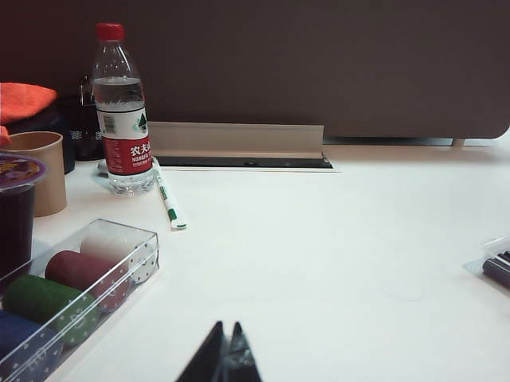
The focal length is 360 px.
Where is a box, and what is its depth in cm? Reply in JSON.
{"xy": [59, 296], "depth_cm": 28.0}
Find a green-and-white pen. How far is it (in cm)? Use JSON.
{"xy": [178, 223], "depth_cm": 45.9}
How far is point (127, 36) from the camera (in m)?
0.63
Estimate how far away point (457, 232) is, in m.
0.48
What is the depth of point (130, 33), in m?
0.63
